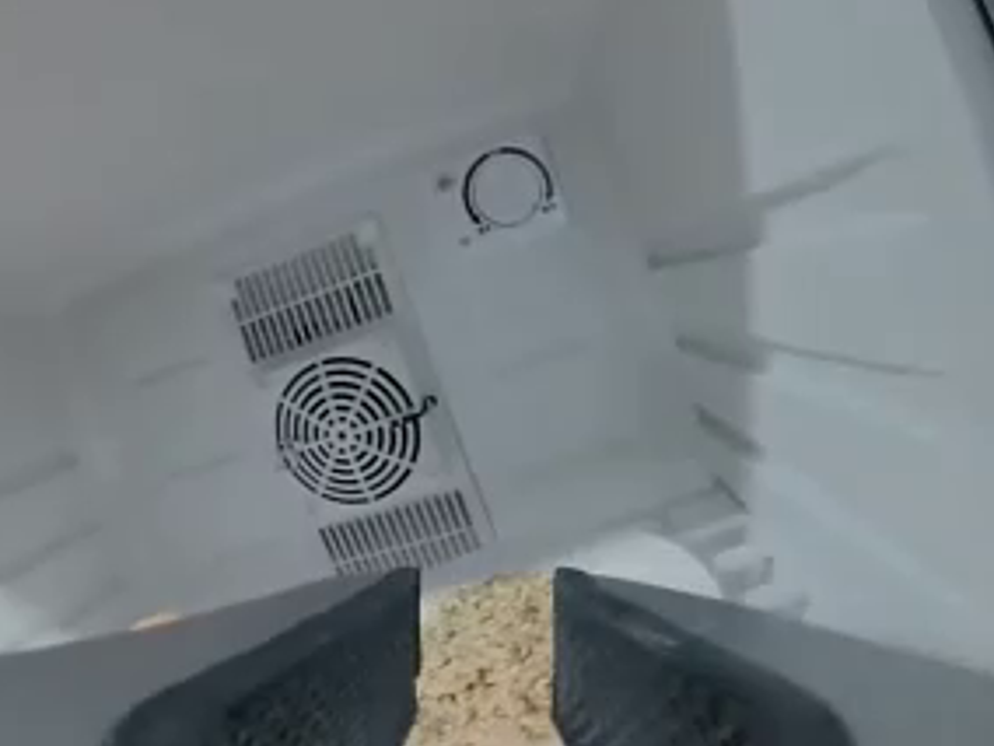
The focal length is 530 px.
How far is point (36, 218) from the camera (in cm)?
18.1
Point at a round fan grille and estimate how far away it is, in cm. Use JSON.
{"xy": [348, 425], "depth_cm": 27.8}
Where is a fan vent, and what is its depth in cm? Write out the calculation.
Pixel: (320, 295)
Edge pixels: (294, 258), (326, 336)
Span in pixels = sqrt((326 - 294)**2 + (336 - 258)**2) = 84 px
True span ~ 4.6 cm
Distance from the camera = focal length * true span / span in pixels = 530 * 4.6 / 84 = 29.0 cm
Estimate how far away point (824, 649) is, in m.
0.07
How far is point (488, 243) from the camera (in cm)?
26.9
